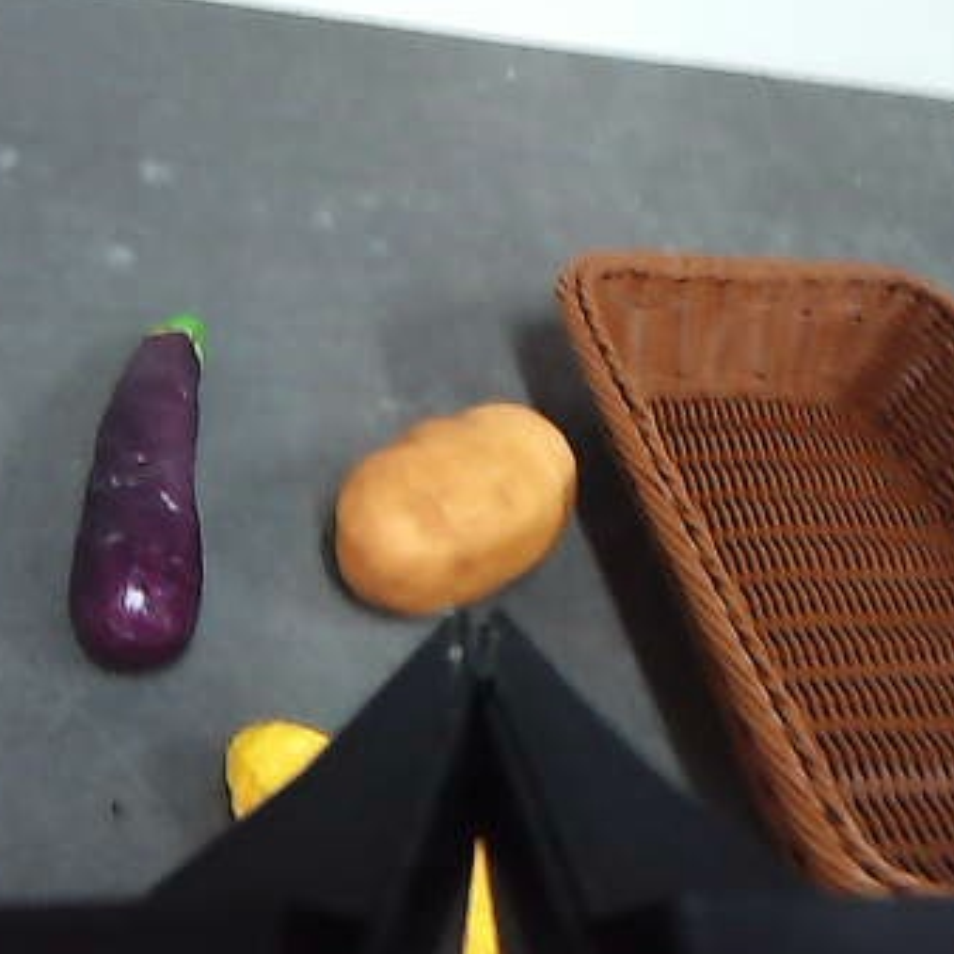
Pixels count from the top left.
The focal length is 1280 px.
How far are the fingers' ends from the potato at (458, 506)?
Options: 0.158 metres | 0.276 metres
0.276 metres
How far must I push the gripper forward so the fingertips line up with the eggplant?
Options: 0.068 metres | 0.123 metres | 0.224 metres | 0.038 metres
0.224 metres
In this picture, the eggplant is left of the gripper or right?
Options: left | right
left
